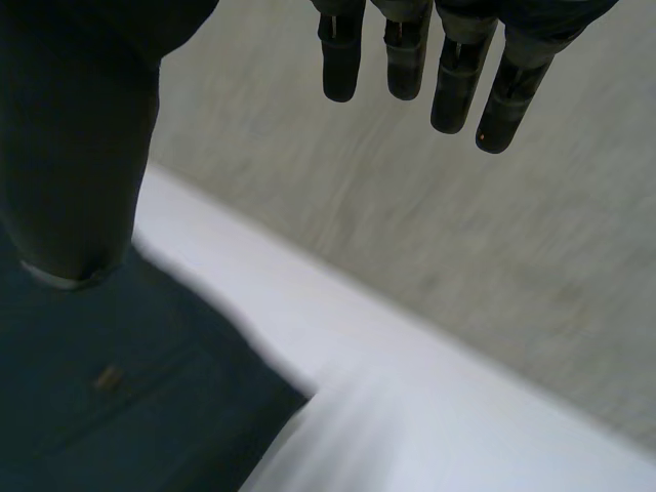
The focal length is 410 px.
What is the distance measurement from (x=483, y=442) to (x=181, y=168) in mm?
730

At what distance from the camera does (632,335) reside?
569 mm

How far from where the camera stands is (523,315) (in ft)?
2.037

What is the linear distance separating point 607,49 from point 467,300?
406mm

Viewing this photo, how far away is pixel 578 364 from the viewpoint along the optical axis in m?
0.598

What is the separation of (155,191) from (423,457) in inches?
28.88

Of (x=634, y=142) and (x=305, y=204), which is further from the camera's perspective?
(x=305, y=204)

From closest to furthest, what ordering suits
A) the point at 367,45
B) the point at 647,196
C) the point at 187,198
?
the point at 647,196 → the point at 367,45 → the point at 187,198

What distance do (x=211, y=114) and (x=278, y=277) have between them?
35.3cm

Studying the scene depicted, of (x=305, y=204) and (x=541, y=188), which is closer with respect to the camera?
(x=541, y=188)

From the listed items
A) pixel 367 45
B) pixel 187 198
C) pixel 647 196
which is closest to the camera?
pixel 647 196

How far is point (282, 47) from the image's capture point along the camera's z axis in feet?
2.413

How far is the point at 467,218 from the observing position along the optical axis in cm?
64.0

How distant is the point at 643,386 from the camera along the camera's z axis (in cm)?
56.9

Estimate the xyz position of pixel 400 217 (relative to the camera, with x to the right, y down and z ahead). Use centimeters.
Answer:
(12.8, -4.2, 68.1)

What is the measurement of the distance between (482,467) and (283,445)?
0.826 feet

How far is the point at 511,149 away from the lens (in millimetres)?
608

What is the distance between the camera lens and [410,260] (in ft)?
2.233

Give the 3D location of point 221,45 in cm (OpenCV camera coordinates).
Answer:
(-20.0, -38.5, 78.3)

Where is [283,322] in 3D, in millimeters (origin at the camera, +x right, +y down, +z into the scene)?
(-60, 118, 598)

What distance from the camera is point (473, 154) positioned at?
629 mm

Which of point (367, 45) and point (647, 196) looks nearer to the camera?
point (647, 196)

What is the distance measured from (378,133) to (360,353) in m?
0.361
